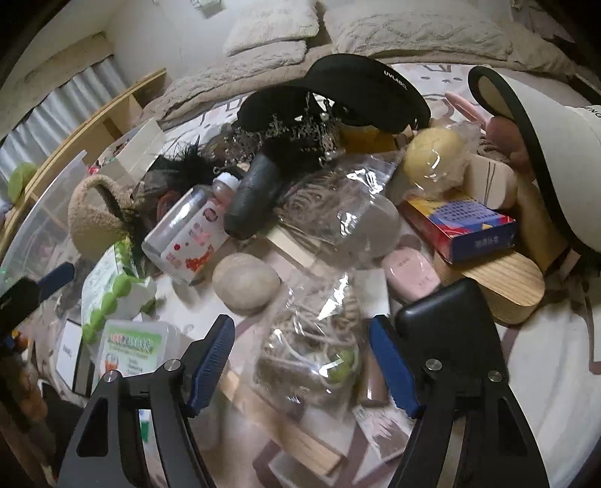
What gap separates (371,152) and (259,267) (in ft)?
0.464

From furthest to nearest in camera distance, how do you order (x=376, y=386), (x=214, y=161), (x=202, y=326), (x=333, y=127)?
1. (x=214, y=161)
2. (x=202, y=326)
3. (x=333, y=127)
4. (x=376, y=386)

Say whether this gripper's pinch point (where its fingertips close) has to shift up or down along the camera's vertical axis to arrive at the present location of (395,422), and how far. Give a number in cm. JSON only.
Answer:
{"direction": "down", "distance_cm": 5.1}

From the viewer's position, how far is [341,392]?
10.2 cm

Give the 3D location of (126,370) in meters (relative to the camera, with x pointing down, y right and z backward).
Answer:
(0.074, -0.116, -0.108)

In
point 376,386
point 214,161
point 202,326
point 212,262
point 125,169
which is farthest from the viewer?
point 125,169

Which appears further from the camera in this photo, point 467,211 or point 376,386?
point 467,211

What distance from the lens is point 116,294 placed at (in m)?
0.189

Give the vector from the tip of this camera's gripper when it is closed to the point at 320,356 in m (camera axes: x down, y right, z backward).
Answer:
(0.011, 0.008, 0.023)

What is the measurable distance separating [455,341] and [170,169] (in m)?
0.312

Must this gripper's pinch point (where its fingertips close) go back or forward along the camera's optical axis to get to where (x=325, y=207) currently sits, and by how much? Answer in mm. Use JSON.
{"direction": "forward", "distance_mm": 27}

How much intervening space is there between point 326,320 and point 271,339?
34 millimetres

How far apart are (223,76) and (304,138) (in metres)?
0.741

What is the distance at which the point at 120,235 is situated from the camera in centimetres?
29.6

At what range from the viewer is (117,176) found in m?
0.511

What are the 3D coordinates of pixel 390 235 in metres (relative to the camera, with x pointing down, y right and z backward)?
(-0.016, 0.062, -0.153)

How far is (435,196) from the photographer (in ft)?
0.485

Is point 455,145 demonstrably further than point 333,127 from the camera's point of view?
No

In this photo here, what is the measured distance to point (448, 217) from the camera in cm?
12.9

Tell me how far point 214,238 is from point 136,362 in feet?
0.448

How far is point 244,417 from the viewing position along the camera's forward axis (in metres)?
0.134

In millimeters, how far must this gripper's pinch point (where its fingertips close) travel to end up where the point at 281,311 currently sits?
14

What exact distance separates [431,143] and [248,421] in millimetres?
241

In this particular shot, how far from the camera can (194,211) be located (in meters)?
0.201

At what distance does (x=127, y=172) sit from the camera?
0.516 m

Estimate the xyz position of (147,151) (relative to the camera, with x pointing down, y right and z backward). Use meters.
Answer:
(-0.360, -0.521, -0.592)

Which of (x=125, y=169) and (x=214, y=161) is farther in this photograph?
(x=125, y=169)
